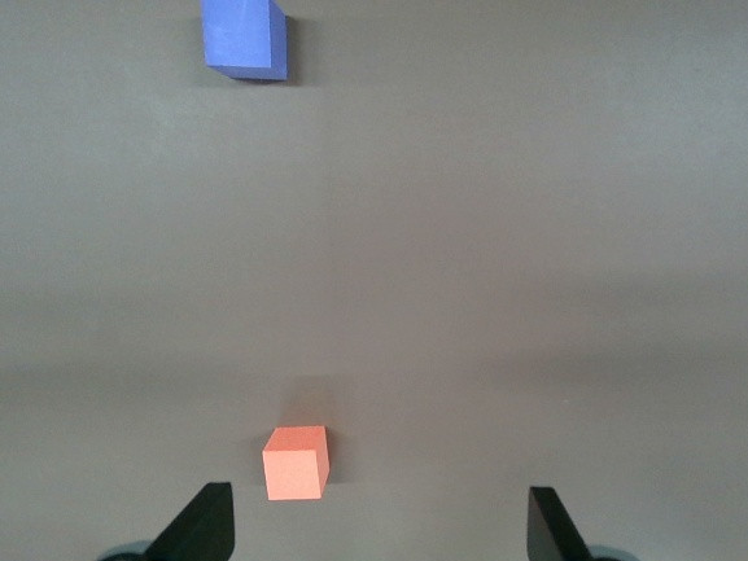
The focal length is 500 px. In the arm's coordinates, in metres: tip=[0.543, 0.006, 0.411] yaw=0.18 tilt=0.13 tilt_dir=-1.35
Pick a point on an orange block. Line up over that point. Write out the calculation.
Orange block: pixel (294, 454)
Spot straight below the gripper: (402, 278)
Gap right in the image ≈ -0.123 m
Gap up in the image ≈ -0.188 m
Image right, in the arm's axes = (cos(yaw), sin(yaw)) = (cos(0.18), sin(0.18)) = (0.984, 0.179)
Image up, in the arm's axes = (-sin(yaw), cos(yaw)) = (-0.179, 0.984)
Move = gap right × image right + gap up × image up = -0.123 × (0.984, 0.179) + (-0.188) × (-0.179, 0.984) = (-0.087, -0.207) m
Goal = tip + move = (0.543, 0.006) + (-0.087, -0.207) = (0.456, -0.201) m
Distance to move = √((-0.087)² + (-0.207)²) = 0.225 m
Lined up to begin with (within 0.02 m)? 0.225 ≥ 0.02, so no
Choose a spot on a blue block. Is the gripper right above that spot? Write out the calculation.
Blue block: pixel (246, 38)
Spot straight below the gripper: (402, 278)
Gap right in the image ≈ -0.134 m
Gap up in the image ≈ 0.230 m
Image right, in the arm's axes = (cos(yaw), sin(yaw)) = (cos(0.18), sin(0.18)) = (0.984, 0.179)
Image up, in the arm's axes = (-sin(yaw), cos(yaw)) = (-0.179, 0.984)
Move = gap right × image right + gap up × image up = -0.134 × (0.984, 0.179) + 0.230 × (-0.179, 0.984) = (-0.173, 0.202) m
Goal = tip + move = (0.543, 0.006) + (-0.173, 0.202) = (0.370, 0.208) m
Distance to move = √((-0.173)² + 0.202²) = 0.266 m
Lined up (within 0.02 m)? 0.266 ≥ 0.02, so no
